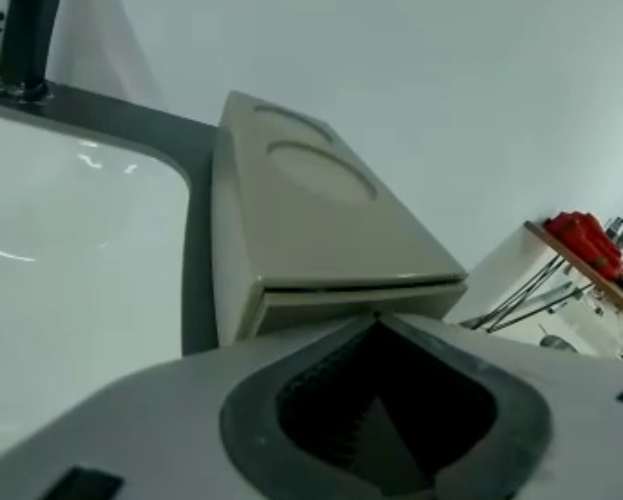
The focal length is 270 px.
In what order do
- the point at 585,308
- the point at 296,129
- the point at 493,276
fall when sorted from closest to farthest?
the point at 296,129, the point at 493,276, the point at 585,308

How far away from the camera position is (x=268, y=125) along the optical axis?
19.7 centimetres

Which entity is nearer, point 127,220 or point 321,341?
point 321,341

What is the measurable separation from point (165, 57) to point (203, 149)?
12.1 cm

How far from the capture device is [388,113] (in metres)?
0.376

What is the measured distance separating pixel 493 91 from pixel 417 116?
0.194 meters

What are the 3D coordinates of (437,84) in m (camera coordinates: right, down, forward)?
(0.200, -0.267, 0.356)

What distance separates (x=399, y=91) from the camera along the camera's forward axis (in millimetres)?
352

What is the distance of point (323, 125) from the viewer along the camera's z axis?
0.865ft

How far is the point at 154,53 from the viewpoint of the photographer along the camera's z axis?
9.64 inches

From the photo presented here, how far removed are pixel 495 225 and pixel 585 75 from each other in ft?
1.800

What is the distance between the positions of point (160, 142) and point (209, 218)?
0.417 feet

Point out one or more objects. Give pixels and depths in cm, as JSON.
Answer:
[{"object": "box", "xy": [312, 203], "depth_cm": 13.5}]

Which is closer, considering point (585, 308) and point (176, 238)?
point (176, 238)

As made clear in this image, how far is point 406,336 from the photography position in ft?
0.294

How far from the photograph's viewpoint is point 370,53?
301 millimetres

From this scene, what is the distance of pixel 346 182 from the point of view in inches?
7.05

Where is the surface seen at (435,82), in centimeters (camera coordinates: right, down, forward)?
(19.6, -26.9, 35.4)
